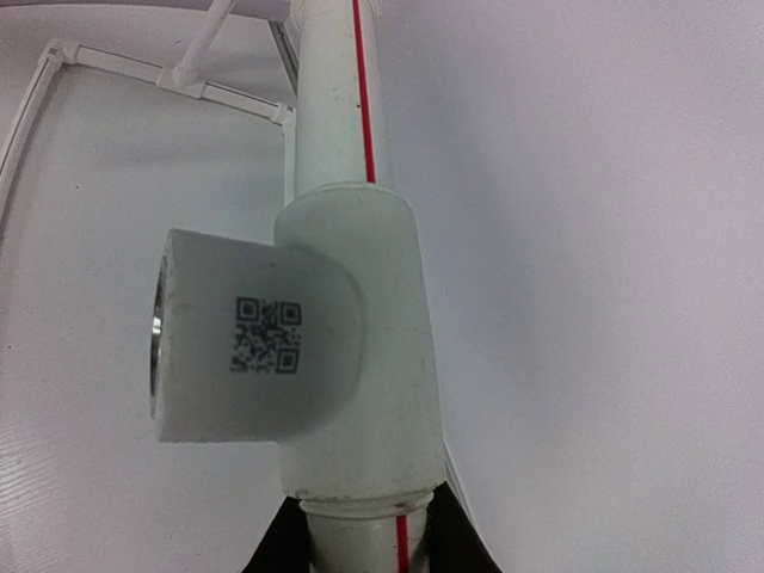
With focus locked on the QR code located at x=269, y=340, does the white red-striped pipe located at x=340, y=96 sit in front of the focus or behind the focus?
Behind the focus.

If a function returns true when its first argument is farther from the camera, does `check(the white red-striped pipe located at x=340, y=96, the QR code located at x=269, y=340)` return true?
Yes.

